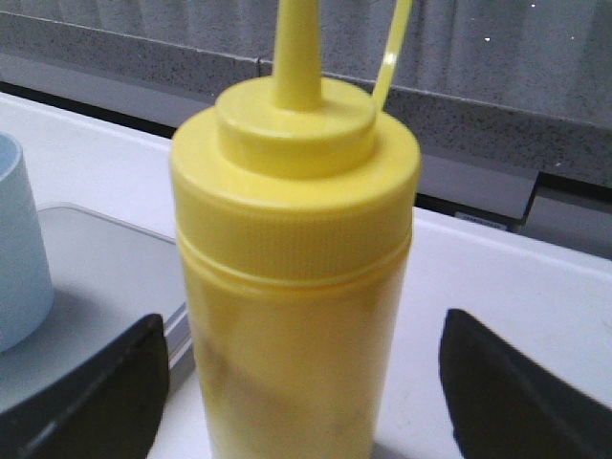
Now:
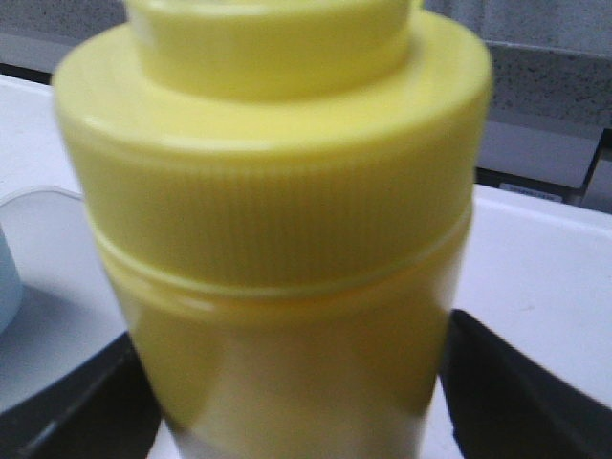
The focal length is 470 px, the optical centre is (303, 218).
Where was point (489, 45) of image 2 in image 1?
[446, 99]
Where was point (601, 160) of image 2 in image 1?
[537, 196]
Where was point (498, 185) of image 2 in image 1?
[454, 214]
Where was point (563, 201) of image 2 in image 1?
[507, 229]
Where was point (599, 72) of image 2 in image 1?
[532, 126]
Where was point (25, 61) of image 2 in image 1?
[27, 81]
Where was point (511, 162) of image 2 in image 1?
[464, 194]
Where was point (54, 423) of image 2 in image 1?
on the gripper
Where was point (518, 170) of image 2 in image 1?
[470, 202]
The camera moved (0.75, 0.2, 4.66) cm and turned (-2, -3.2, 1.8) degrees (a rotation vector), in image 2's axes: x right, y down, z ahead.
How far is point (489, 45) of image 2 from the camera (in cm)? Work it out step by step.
Match in image 1: (446, 99)
Lens distortion: small
Corrected for the turn = (446, 99) rotated by (2, 3.2, -1.8) degrees = (473, 74)
Parallax in y = 74 − 45 = 29 px
Pixels from centre = 74 − 218 = -144 px
Depth = (focal length × move down − pixels from centre × move ahead) ÷ parallax = (470 × 0.2 − (-144) × 4.66) ÷ 29 = (94 − (-671.04)) ÷ 29 = 765.04 ÷ 29 = 26.4 cm
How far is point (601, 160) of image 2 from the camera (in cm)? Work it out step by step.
Match in image 1: (537, 196)
Lens distortion: small
Corrected for the turn = (537, 196) rotated by (2, 3.2, -1.8) degrees = (570, 171)
Parallax in x = 570 − 601 = -31 px
Pixels from centre = 570 − 303 = 267 px
Depth = (focal length × move right − pixels from centre × move ahead) ÷ parallax = (470 × 0.75 − 267 × 4.66) ÷ (-31) = (352.5 − 1244.22) ÷ (-31) = -891.72 ÷ (-31) = 28.8 cm
